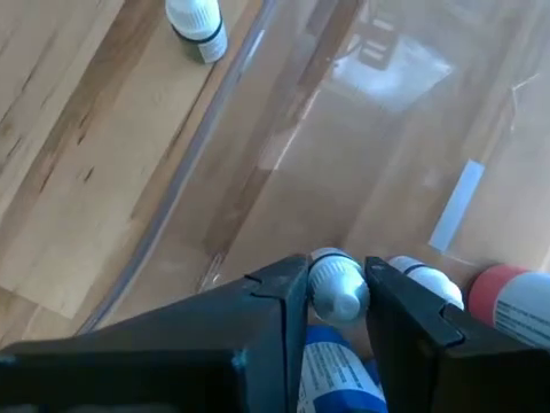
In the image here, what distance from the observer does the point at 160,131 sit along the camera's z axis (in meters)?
0.162

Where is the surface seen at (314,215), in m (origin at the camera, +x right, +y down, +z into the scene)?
(0.018, 0.004, 0.165)

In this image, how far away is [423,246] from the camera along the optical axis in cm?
16.8

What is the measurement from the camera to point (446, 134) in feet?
0.549

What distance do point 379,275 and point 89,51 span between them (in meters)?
0.148

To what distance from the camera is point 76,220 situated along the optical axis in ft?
0.527

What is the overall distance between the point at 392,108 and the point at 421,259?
0.071 meters

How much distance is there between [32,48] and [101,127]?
0.041 meters

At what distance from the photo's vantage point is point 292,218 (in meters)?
0.165

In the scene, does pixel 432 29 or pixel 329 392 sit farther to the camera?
pixel 432 29

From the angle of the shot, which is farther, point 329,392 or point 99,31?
point 99,31

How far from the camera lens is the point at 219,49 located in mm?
156

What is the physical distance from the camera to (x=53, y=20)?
15.9cm

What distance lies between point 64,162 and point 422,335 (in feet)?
0.505

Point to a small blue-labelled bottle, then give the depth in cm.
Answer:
[325,367], 11.9 cm

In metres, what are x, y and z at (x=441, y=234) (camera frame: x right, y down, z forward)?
(0.078, 0.013, 0.168)

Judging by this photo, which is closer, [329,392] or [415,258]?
[329,392]

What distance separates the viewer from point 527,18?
0.168 meters
